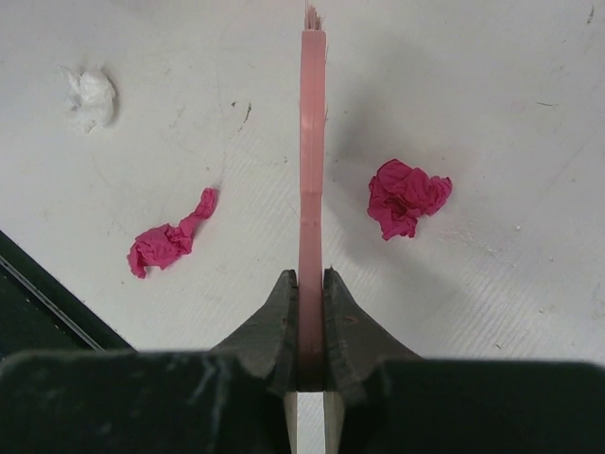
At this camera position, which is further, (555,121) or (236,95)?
(236,95)

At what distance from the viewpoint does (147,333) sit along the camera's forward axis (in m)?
0.368

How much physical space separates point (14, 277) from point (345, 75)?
0.384 m

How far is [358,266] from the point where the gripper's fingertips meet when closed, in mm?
171

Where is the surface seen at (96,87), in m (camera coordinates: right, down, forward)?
(-0.194, -0.132, 0.391)

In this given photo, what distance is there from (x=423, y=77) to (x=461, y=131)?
0.173 feet

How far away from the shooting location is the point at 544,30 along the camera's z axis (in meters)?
0.287

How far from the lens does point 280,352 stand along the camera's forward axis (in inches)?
3.05

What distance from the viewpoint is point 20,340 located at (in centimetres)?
41.4

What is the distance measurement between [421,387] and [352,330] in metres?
0.057

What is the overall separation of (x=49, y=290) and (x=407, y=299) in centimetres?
34.7

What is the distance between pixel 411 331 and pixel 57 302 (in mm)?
340

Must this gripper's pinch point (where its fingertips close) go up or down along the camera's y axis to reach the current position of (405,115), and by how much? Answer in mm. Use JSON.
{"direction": "up", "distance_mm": 105}

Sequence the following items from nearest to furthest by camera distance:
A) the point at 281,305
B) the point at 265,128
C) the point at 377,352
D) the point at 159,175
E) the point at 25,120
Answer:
1. the point at 377,352
2. the point at 281,305
3. the point at 265,128
4. the point at 159,175
5. the point at 25,120

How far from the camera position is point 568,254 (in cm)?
27.2

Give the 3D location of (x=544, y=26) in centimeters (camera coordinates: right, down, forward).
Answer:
(17.5, -14.4, 28.7)

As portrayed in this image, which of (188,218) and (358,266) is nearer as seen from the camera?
(358,266)

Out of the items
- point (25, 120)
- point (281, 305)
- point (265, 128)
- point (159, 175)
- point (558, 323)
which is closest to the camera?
point (281, 305)

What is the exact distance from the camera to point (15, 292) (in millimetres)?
421

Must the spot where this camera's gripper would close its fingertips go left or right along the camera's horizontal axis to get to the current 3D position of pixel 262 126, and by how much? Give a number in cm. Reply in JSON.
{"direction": "left", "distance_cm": 3.8}

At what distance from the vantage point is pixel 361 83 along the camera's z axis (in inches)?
12.81

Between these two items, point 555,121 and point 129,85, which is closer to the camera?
point 555,121

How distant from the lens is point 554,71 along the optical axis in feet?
0.930

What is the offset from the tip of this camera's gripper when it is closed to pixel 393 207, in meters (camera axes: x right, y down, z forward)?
(0.061, -0.033, 0.138)

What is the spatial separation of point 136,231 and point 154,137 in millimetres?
88

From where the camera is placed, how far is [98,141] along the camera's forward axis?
400mm

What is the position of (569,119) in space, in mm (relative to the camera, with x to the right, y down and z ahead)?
(187, -75, 278)
